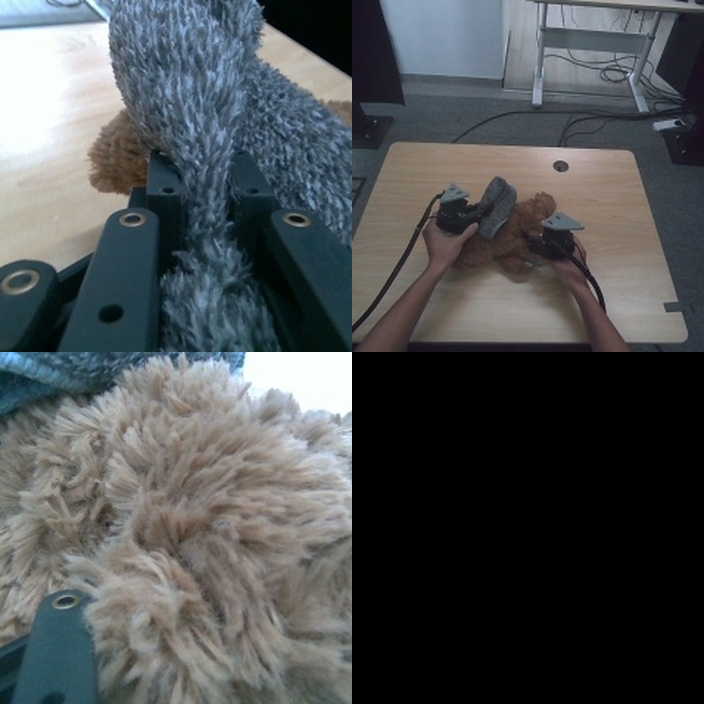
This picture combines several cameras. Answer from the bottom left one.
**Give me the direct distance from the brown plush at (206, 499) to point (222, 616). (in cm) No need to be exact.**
About 3 cm.

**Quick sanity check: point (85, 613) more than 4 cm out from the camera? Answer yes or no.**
Yes.

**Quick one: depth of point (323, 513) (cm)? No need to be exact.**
About 7 cm.

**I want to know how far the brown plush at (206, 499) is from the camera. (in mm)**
About 77 mm.

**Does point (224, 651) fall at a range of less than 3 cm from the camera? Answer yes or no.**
No.

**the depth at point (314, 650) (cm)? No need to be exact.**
About 7 cm.

